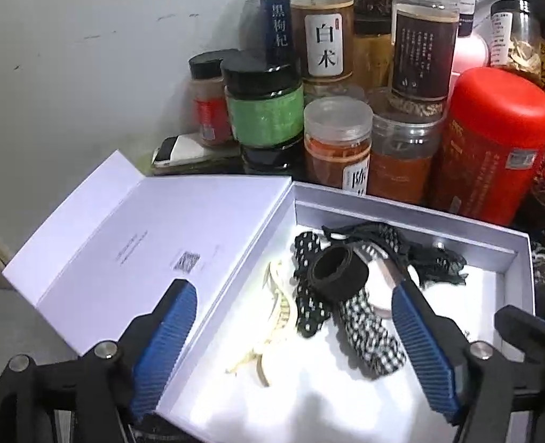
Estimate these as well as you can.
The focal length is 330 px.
Of point (374,236) and point (216,81), the one sitting further away is point (216,81).
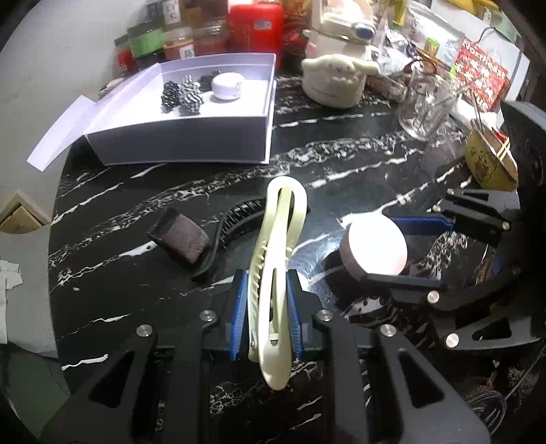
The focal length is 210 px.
Of point (353,270) and point (385,188), the one sitting further away is point (385,188).
